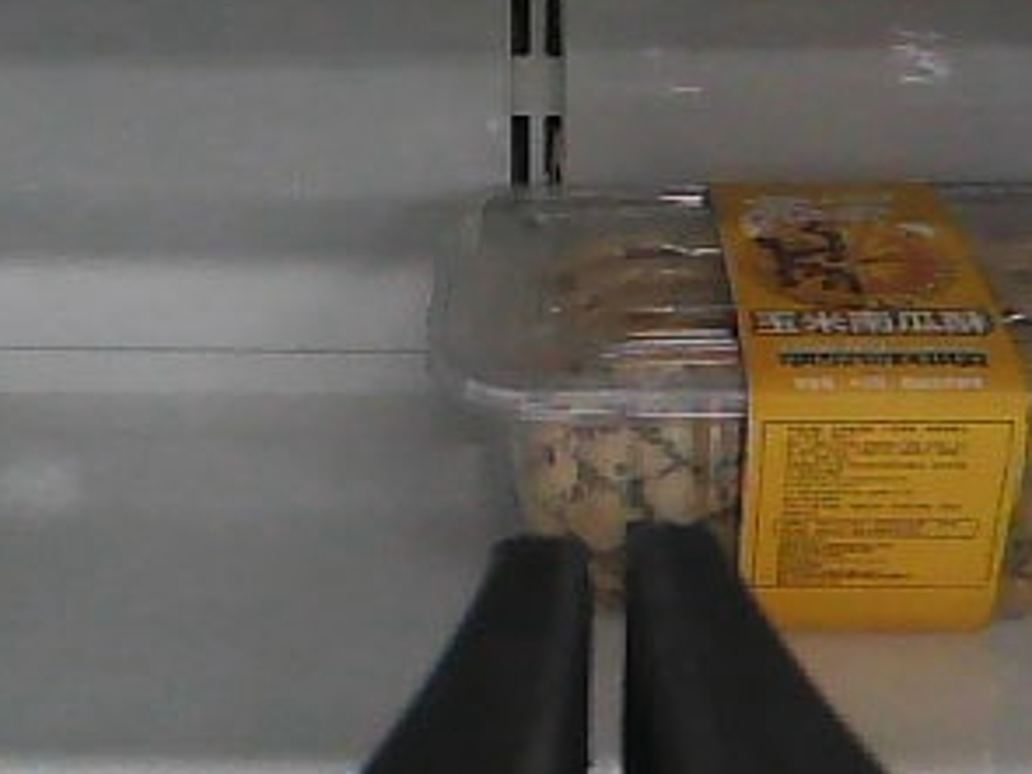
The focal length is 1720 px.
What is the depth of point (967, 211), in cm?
56.1
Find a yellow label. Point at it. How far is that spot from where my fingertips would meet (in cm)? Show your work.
Where the fingertips would meet: pixel (598, 665), depth ≈ 12.0 cm
Yellow label: pixel (858, 387), depth ≈ 45.2 cm
Ahead = object depth - fingertip depth = 45.2 - 12.0 = 33.2 cm
Right of the fingertips ≈ 6.9 cm
Down from the fingertips ≈ 1.0 cm
Distance = sqrt(ahead^2 + right^2 + down^2) = sqrt(33.2^2 + 6.9^2 + 1.0^2) = 33.9 cm
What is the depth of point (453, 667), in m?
0.095
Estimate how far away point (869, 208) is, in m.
0.553
